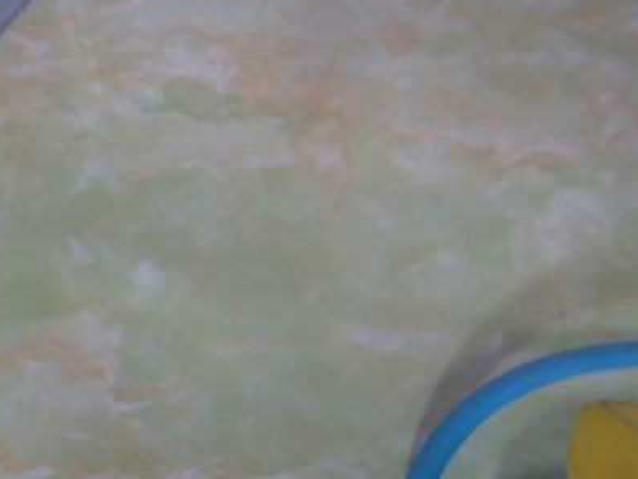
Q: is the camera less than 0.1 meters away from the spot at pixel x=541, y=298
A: Nope
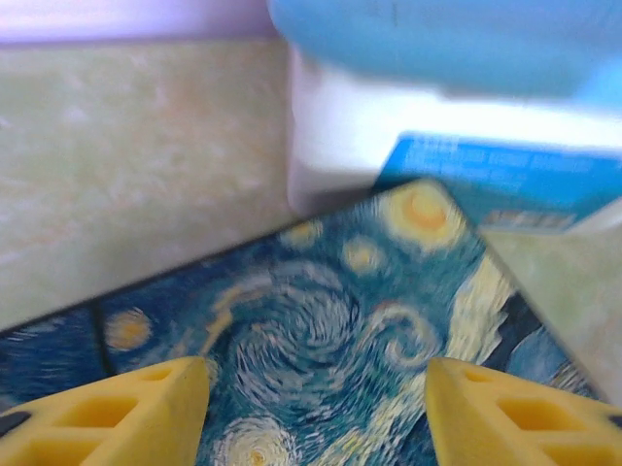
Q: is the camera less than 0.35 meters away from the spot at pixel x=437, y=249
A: Yep
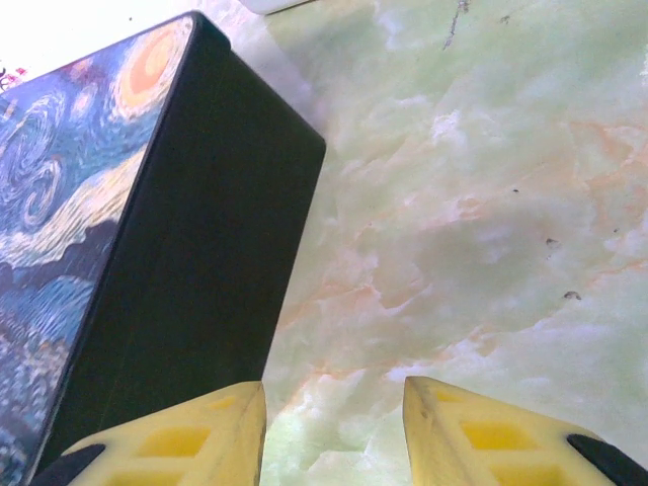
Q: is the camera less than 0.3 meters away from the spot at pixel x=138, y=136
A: Yep
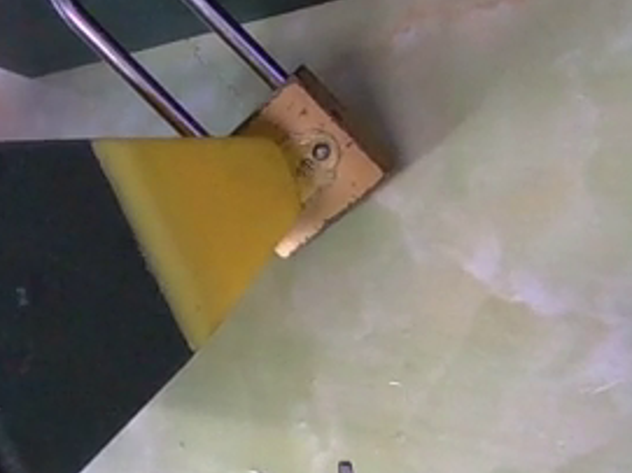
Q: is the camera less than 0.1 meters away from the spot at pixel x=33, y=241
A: Nope
